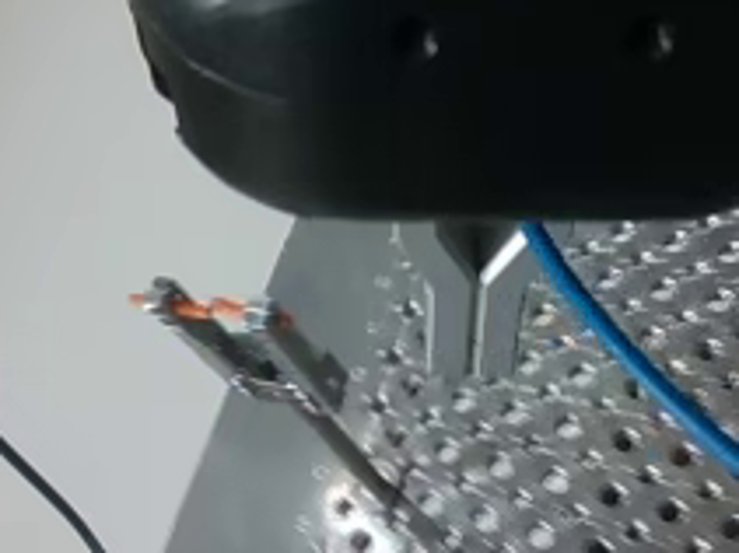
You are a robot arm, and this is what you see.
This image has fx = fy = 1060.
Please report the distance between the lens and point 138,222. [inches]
I'd estimate 51.8 inches.
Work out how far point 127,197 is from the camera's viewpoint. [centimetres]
Roughly 133.6 centimetres.
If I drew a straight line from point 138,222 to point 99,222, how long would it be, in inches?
About 2.1 inches, straight-line.
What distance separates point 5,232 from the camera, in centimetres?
Depth: 135.8 centimetres.
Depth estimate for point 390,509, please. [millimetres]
378 millimetres, roughly.
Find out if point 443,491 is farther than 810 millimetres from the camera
No.
